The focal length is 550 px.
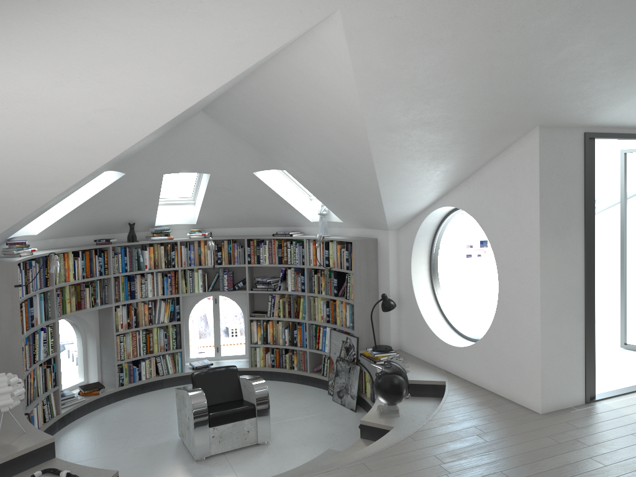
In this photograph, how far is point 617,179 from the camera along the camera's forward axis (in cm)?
1847

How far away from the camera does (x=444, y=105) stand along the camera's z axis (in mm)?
3963

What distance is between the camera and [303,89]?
3.99m

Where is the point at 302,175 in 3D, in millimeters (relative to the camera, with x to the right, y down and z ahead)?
(-174, -532, 6291)

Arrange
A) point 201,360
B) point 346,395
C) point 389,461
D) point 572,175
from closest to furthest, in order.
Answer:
point 389,461 < point 572,175 < point 346,395 < point 201,360

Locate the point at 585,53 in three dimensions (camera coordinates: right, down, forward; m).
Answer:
(1.77, -1.12, 3.65)

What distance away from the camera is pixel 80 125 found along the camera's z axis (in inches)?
132

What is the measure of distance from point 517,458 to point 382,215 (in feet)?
9.54

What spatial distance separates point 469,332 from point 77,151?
66.4 feet

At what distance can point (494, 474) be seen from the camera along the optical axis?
12.2 feet

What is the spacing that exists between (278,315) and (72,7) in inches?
231

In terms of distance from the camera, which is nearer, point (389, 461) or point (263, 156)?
point (389, 461)

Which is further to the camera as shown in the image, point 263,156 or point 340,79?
point 263,156

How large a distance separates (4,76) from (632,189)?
3846cm

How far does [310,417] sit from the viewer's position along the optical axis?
6509mm

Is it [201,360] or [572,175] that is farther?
[201,360]

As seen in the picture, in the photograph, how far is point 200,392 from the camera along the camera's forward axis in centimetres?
559

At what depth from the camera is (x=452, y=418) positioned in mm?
4672

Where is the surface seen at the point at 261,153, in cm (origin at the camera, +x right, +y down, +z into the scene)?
(-65, -78, 631)

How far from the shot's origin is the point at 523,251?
4809mm

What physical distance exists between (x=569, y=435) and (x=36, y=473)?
162 inches

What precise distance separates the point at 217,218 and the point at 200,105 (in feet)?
12.0

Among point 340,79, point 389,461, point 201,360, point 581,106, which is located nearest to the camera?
point 340,79
